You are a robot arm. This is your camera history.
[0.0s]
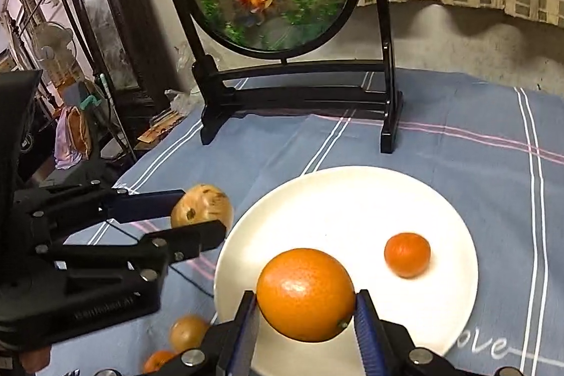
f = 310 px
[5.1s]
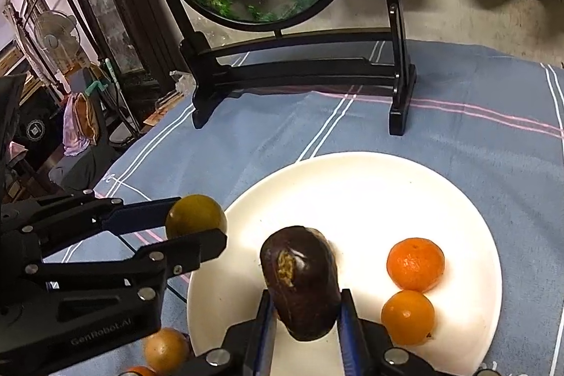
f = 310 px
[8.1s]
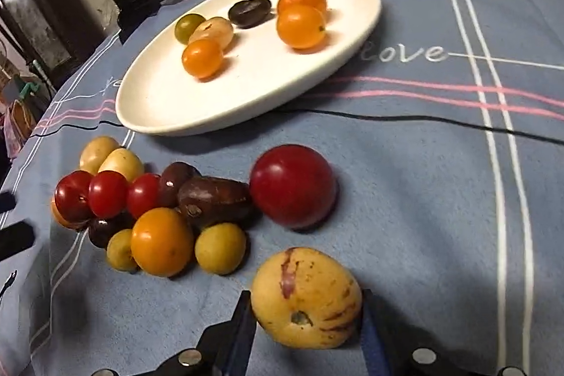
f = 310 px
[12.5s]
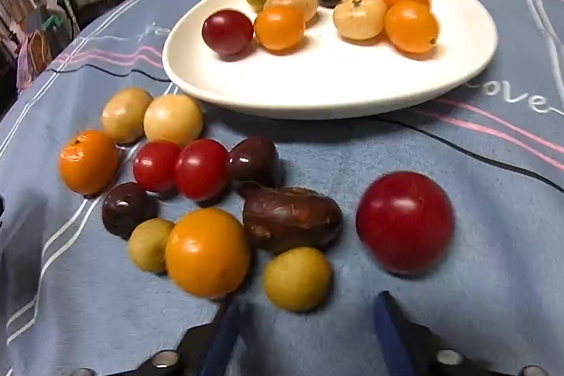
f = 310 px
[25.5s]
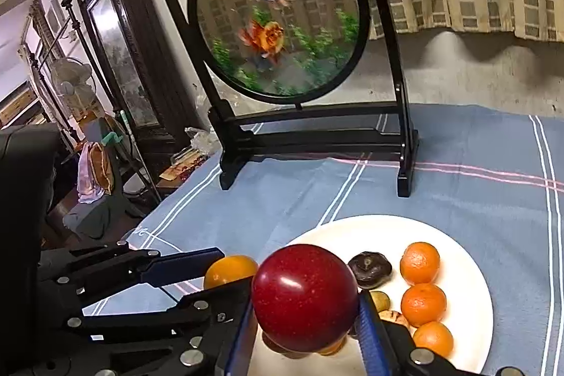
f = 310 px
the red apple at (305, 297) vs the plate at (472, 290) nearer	the red apple
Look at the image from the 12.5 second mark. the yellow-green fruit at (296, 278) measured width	1 inch
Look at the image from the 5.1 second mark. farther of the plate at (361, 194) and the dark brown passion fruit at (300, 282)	the plate
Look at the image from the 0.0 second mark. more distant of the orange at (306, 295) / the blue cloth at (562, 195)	the blue cloth
